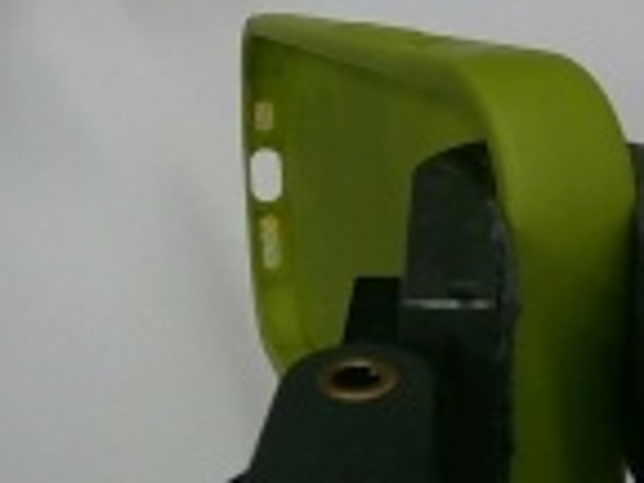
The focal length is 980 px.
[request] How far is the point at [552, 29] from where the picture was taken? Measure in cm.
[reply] approximately 36.7 centimetres
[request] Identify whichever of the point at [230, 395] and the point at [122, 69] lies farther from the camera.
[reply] the point at [122, 69]
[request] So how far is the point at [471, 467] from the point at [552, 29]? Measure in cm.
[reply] approximately 31.8 centimetres
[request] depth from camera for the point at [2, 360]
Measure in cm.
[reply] approximately 33.7 centimetres
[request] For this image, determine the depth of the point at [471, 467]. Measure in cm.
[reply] approximately 7.6 centimetres
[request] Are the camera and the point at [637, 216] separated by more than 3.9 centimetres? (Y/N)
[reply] Y
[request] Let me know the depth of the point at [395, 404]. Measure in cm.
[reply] approximately 6.8 centimetres
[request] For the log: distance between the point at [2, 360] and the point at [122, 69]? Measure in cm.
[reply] approximately 12.0 centimetres
